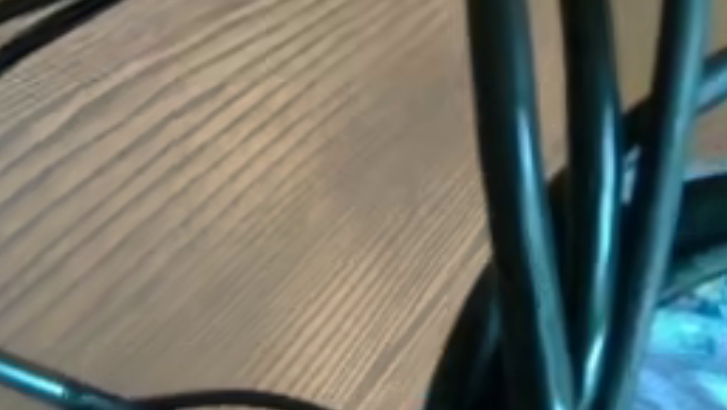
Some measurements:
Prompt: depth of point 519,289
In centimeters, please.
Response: 7.1

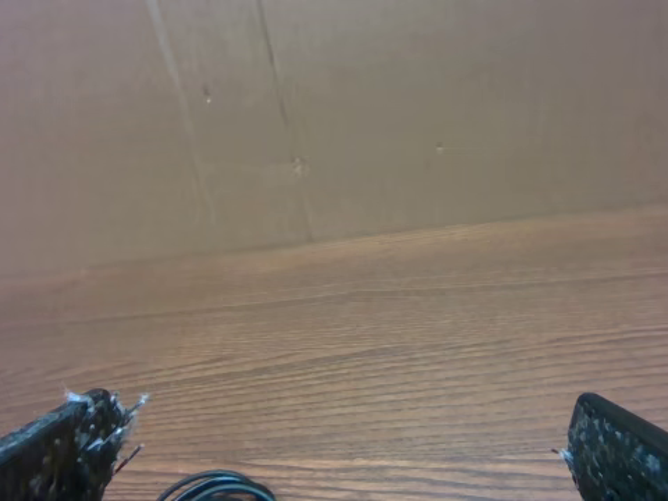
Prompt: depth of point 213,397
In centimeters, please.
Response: 39.8

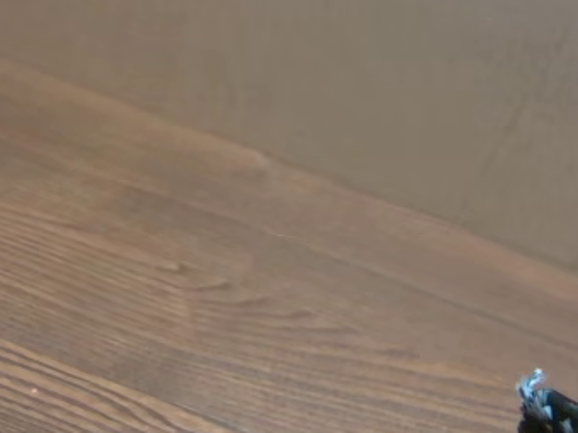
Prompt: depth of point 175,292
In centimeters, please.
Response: 37.4

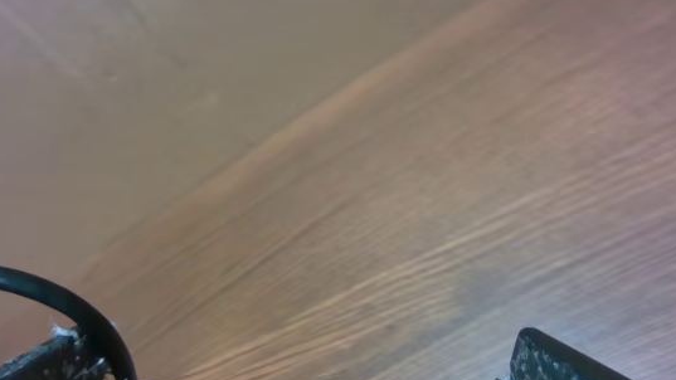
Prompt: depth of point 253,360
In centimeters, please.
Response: 39.6

